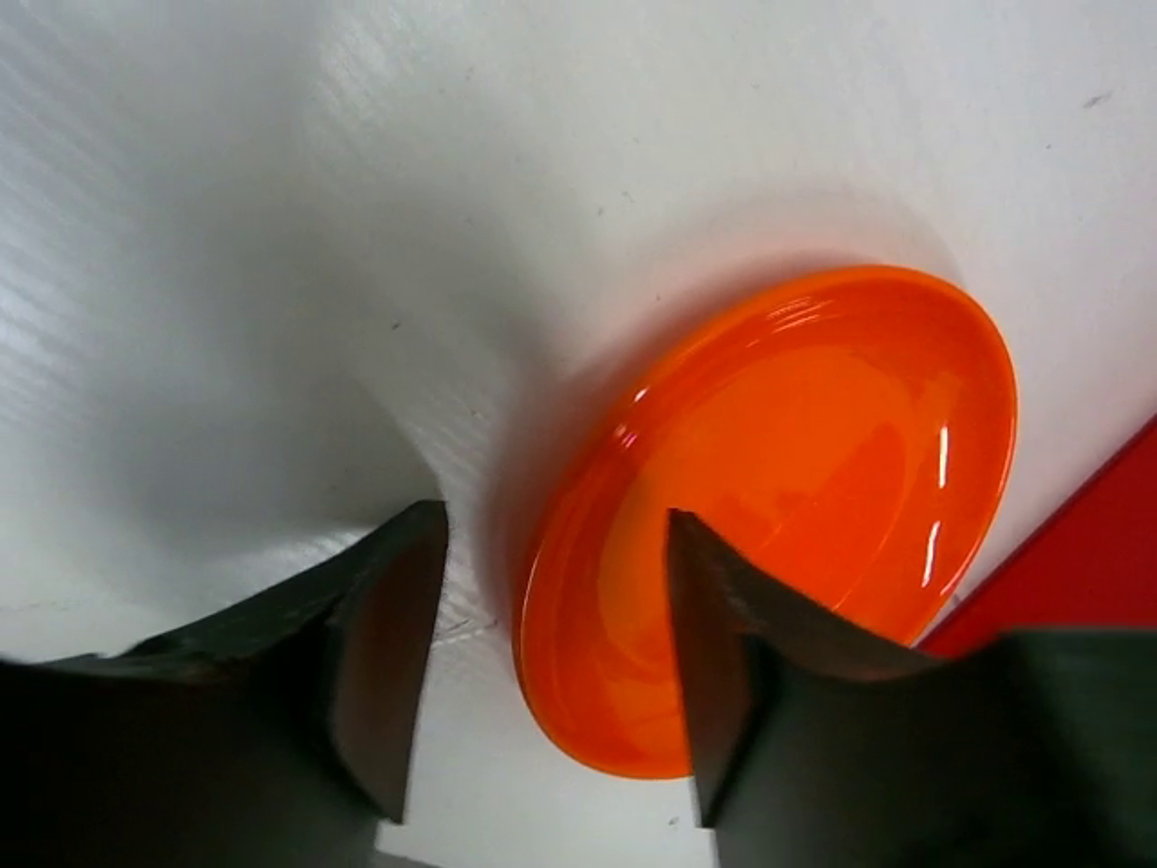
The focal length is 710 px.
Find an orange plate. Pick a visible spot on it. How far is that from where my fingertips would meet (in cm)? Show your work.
Where the fingertips would meet: pixel (549, 520), depth ≈ 14.9 cm
Orange plate: pixel (834, 420), depth ≈ 17.6 cm
Ahead = object depth − fingertip depth = 17.6 − 14.9 = 2.7 cm
Right of the fingertips ≈ 7.0 cm
Down from the fingertips ≈ -2.2 cm
Total distance = √(ahead² + right² + down²) = √(2.7² + 7.0² + (-2.2)²) = 7.8 cm
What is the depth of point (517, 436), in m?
0.15
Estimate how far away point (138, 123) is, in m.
0.10
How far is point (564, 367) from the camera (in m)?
0.15
